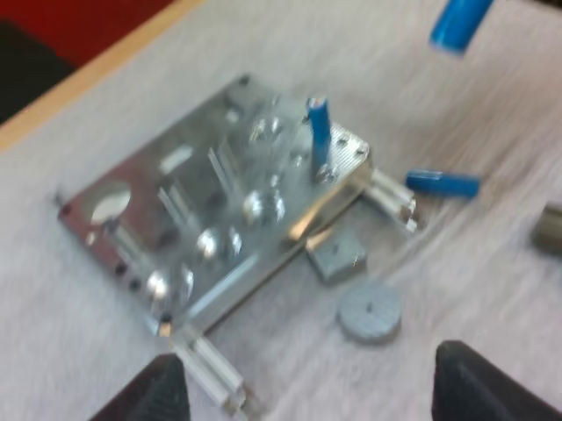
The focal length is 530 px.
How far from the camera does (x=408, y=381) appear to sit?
41.6 centimetres

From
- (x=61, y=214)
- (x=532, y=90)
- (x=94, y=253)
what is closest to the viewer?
(x=94, y=253)

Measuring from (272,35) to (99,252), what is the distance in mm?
372

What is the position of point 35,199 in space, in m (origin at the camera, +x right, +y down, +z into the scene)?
(-0.280, -0.023, 0.589)

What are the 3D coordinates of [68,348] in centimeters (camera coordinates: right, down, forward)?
(-19.9, 11.5, 48.1)

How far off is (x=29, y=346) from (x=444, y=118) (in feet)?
1.51

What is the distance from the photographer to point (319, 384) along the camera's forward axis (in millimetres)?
426

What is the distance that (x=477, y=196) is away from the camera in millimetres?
498

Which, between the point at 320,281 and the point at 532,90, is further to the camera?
the point at 532,90

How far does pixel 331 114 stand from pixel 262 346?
272 millimetres

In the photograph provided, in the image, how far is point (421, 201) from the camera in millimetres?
507

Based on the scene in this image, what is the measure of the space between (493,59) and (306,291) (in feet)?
1.12

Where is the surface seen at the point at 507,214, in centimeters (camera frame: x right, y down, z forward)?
(19.3, -0.5, 48.4)

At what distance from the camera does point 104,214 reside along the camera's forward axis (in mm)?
512

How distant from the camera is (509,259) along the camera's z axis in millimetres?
460

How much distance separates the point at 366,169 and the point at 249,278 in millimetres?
144

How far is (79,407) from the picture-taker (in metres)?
0.45

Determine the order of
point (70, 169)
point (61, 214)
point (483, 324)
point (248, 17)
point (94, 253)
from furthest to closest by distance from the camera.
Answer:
point (248, 17) → point (70, 169) → point (61, 214) → point (94, 253) → point (483, 324)

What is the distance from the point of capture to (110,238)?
1.405 feet

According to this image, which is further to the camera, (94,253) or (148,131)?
(148,131)

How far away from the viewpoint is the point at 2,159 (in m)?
0.63

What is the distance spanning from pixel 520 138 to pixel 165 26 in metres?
0.48

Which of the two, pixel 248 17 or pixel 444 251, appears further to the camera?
pixel 248 17
